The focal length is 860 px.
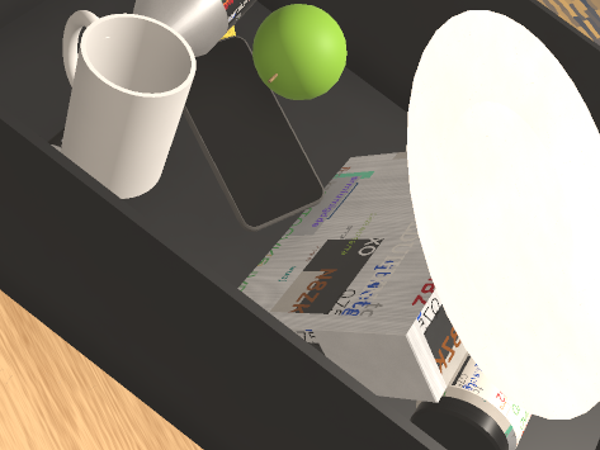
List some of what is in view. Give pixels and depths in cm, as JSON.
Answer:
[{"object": "phone", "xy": [249, 138], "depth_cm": 66.0}, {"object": "mug", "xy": [116, 115], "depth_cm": 52.2}, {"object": "plate", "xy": [519, 214], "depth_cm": 57.1}]

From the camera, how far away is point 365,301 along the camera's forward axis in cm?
52.7

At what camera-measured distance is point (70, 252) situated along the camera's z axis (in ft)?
1.651

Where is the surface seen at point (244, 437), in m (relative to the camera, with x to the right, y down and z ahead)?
(-0.035, 0.133, 0.532)

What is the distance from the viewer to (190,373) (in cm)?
51.7

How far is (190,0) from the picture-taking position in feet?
2.002

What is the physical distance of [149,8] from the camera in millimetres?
613

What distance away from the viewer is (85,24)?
553 mm

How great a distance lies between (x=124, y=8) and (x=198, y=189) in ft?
0.649

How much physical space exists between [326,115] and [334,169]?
0.060 m

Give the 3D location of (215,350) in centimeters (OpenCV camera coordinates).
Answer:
(-4.8, 7.1, 48.6)

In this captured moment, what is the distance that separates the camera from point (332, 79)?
25.60 inches

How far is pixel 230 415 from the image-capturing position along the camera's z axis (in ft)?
1.717
